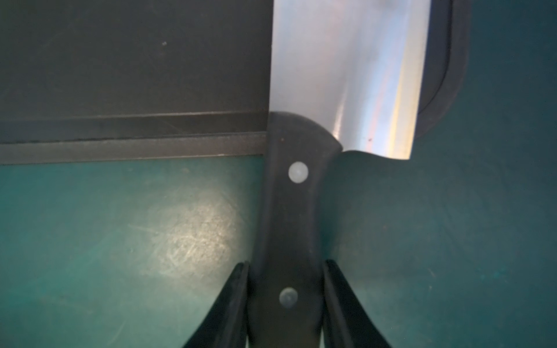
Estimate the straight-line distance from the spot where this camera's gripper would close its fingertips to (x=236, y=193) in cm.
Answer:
4.9

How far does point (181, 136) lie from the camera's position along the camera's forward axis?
0.326ft

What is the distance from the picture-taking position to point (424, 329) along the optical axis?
0.376 feet

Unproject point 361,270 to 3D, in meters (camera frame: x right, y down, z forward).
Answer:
(0.048, 0.052, 0.110)

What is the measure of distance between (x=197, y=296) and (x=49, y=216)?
0.086m

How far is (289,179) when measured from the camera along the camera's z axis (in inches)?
3.03

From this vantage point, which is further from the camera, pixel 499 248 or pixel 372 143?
pixel 499 248

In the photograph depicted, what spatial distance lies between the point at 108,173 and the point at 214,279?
3.01 inches

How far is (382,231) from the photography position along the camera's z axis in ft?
0.355

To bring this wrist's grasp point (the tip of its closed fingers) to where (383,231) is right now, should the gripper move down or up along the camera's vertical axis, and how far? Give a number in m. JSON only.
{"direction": "up", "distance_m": 0.019}

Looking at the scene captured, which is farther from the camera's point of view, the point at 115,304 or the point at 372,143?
the point at 115,304

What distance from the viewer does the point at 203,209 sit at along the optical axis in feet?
0.343

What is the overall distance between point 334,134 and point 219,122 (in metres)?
0.057

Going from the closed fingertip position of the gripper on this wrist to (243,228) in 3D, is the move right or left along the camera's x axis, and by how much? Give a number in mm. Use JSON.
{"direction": "left", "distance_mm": 23}

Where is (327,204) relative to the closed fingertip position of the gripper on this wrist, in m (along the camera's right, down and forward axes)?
(0.023, -0.034, 0.012)

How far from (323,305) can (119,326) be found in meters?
0.116

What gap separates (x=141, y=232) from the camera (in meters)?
0.105

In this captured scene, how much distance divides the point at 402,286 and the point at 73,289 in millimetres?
183

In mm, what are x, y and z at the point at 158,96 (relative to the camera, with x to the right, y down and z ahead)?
(-59, -34, 97)

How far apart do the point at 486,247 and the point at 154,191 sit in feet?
0.612

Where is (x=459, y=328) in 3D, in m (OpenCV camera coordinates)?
(0.108, 0.087, 0.115)

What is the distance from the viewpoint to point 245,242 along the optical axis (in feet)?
0.351

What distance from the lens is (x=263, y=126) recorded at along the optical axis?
10.0 cm

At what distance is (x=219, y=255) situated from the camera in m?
0.107
